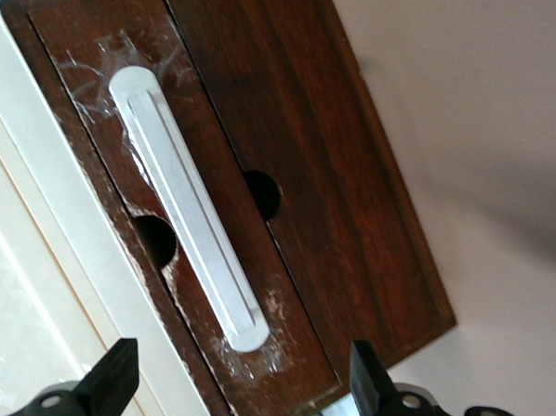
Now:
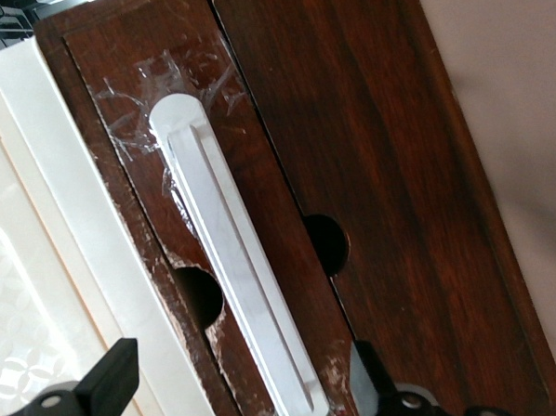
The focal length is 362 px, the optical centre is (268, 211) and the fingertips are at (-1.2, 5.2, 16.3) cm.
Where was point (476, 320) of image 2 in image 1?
[384, 255]
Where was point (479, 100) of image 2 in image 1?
[380, 79]
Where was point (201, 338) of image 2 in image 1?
[158, 276]
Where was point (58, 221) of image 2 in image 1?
[25, 175]
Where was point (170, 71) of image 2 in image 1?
[127, 47]
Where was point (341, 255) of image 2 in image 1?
[275, 204]
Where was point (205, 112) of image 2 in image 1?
[158, 83]
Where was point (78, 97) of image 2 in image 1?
[43, 67]
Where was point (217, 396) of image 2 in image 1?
[173, 326]
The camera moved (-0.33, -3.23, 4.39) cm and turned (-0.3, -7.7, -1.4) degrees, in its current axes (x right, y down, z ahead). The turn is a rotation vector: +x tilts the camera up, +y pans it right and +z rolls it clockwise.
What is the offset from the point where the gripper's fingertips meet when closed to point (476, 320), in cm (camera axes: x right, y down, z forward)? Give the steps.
In image 1: (384, 255)
Lens distortion: small
Corrected for the turn = (384, 255) rotated by (0.3, 7.7, 1.4) degrees = (439, 259)
Shift in y = 259 − 320 = -61 px
Pixels from centre = 259 − 211 = 48 px
Depth = (focal length × move down − pixels from centre × move ahead) ÷ shift = (362 × (-3.23) − 48 × 4.39) ÷ (-61) = (-1169.26 − 210.72) ÷ (-61) = -1379.98 ÷ (-61) = 22.6 cm
Right of the camera = (x − centre x) × depth ÷ focal length = (476 − 268) × 22.6 ÷ 362 = 13.0 cm
Down from the camera = (y − centre y) × depth ÷ focal length = (320 − 211) × 22.6 ÷ 362 = 6.8 cm
Offset = (right, down, depth) − fingertips = (13.0, 6.8, 22.6) − (-1.2, 5.2, 16.3) = (14.2, 1.6, 6.3) cm
Between the fingers? no
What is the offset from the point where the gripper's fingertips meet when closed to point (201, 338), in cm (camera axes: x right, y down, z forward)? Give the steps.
In image 1: (158, 276)
Lens distortion: small
Corrected for the turn = (158, 276) rotated by (0.3, 7.7, 1.4) degrees = (208, 270)
Shift in y = 270 − 338 = -68 px
Pixels from centre = 270 − 211 = 59 px
Depth = (focal length × move down − pixels from centre × move ahead) ÷ shift = (362 × (-3.23) − 59 × 4.39) ÷ (-68) = (-1169.26 − 259.01) ÷ (-68) = -1428.27 ÷ (-68) = 21.0 cm
Right of the camera = (x − centre x) × depth ÷ focal length = (201 − 268) × 21.0 ÷ 362 = -3.9 cm
Down from the camera = (y − centre y) × depth ÷ focal length = (338 − 211) × 21.0 ÷ 362 = 7.4 cm
Offset = (right, down, depth) − fingertips = (-3.9, 7.4, 21.0) − (-1.2, 5.2, 16.3) = (-2.7, 2.2, 4.7) cm
Between the fingers? no
